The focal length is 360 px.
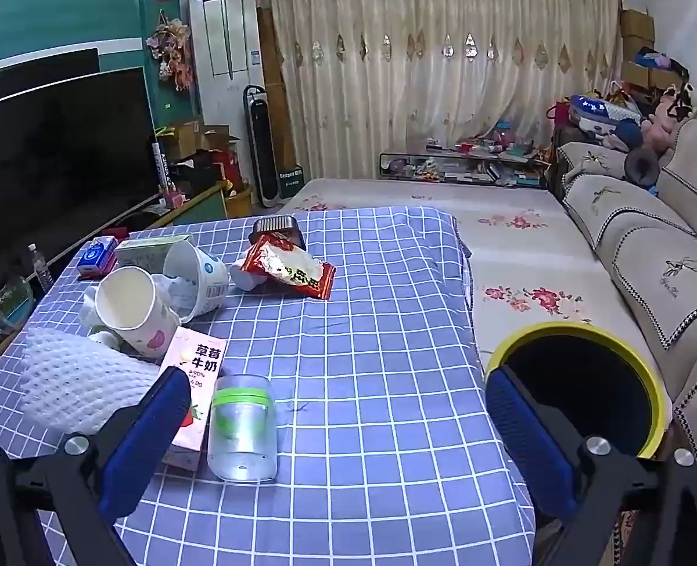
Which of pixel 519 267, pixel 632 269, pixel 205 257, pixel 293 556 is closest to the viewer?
pixel 293 556

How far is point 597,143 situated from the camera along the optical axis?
171.1 centimetres

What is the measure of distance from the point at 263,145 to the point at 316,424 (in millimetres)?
2473

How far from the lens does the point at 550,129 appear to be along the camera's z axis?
235.1 centimetres

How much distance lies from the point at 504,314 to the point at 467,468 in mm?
1049

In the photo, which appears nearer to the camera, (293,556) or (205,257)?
(293,556)

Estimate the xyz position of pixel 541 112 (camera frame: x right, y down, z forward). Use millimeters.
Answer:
(1548, -1340, 2311)

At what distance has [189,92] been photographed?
2264 millimetres

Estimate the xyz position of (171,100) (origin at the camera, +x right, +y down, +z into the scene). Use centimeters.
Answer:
(-129.5, -133.9, 214.4)

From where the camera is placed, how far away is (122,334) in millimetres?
279

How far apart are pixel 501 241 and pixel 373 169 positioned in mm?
1571

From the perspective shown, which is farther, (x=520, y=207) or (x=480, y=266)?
(x=520, y=207)

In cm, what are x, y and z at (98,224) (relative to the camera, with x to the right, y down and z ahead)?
(-135.7, -30.6, 158.0)

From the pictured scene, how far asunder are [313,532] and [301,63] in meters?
3.089

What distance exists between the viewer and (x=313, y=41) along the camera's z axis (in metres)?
2.414

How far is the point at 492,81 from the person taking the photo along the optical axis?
2304mm

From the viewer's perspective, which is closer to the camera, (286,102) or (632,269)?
(632,269)

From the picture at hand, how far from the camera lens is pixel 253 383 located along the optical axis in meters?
0.258

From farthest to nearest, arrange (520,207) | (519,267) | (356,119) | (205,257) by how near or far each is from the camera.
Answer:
(356,119), (520,207), (519,267), (205,257)

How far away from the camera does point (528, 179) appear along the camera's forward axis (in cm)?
226.0

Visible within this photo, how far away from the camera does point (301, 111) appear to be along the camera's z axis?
9.092 ft

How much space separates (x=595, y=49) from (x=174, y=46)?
3.163 meters

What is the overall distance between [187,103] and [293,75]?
912mm
